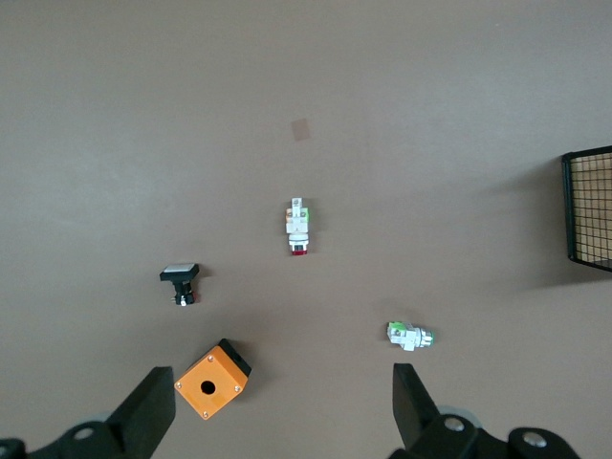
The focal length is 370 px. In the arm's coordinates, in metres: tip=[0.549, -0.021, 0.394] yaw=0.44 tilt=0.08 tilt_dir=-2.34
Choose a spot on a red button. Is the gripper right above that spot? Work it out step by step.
Red button: pixel (298, 229)
Where the gripper would land: (321, 244)
Gap right in the image ~ -0.031 m
Gap up in the image ~ 0.027 m
Image right, in the arm's axes = (cos(yaw), sin(yaw)) = (cos(0.44), sin(0.44)) = (0.905, 0.426)
Image up, in the arm's axes = (-sin(yaw), cos(yaw)) = (-0.426, 0.905)
Move = gap right * image right + gap up * image up = -0.031 * (0.905, 0.426) + 0.027 * (-0.426, 0.905) = (-0.040, 0.011) m
Goal = tip + move = (0.549, -0.021) + (-0.040, 0.011) = (0.509, -0.010) m
Distance to move = sqrt((-0.040)**2 + 0.011**2) = 0.041 m
Lined up (within 0.02 m)? 0.041 >= 0.02, so no
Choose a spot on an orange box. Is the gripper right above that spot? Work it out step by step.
Orange box: pixel (211, 380)
Where the gripper would land: (321, 244)
Gap right in the image ~ -0.157 m
Gap up in the image ~ -0.185 m
Image right, in the arm's axes = (cos(yaw), sin(yaw)) = (cos(0.44), sin(0.44)) = (0.905, 0.426)
Image up, in the arm's axes = (-sin(yaw), cos(yaw)) = (-0.426, 0.905)
Move = gap right * image right + gap up * image up = -0.157 * (0.905, 0.426) + (-0.185) * (-0.426, 0.905) = (-0.063, -0.234) m
Goal = tip + move = (0.549, -0.021) + (-0.063, -0.234) = (0.486, -0.255) m
Distance to move = sqrt((-0.063)**2 + (-0.234)**2) = 0.242 m
Lined up (within 0.02 m)? 0.242 >= 0.02, so no
